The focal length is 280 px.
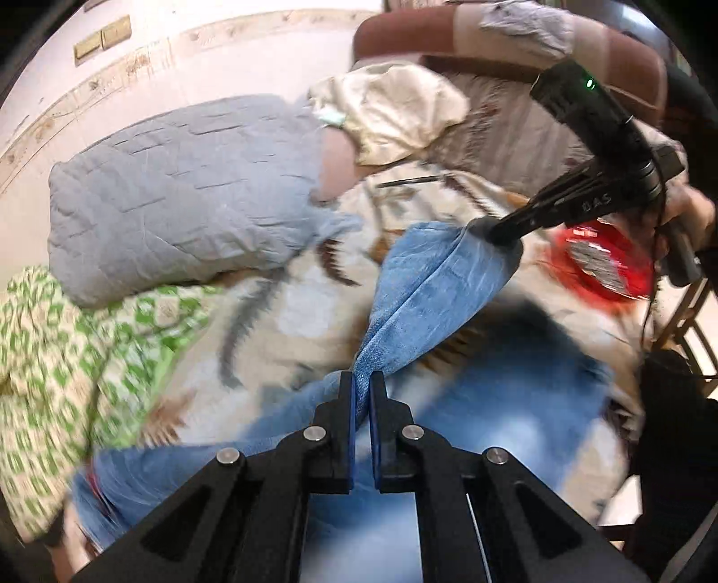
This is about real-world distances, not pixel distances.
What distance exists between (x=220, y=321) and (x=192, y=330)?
0.051 meters

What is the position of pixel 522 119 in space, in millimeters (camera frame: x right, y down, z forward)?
(387, -444, 447)

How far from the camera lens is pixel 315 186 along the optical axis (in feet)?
1.523

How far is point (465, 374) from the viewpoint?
0.266 meters

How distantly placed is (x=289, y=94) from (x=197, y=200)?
0.613 meters

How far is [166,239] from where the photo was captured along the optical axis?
1.072ft

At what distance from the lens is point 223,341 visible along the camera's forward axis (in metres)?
0.362

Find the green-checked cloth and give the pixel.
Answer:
(59, 368)

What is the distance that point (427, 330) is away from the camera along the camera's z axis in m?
0.154

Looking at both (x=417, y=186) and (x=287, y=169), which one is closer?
(x=287, y=169)

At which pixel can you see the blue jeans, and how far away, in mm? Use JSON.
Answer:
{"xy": [431, 278], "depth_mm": 165}

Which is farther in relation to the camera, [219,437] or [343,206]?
[343,206]

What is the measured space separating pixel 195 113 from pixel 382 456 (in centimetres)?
58.3

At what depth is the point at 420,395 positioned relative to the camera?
10.22 inches

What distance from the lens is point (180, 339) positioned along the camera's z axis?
1.195 ft

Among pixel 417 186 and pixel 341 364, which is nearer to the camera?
pixel 341 364

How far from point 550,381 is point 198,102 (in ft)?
3.108

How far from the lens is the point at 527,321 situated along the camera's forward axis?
29.9cm

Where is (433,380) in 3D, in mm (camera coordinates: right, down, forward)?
(78, 74, 270)
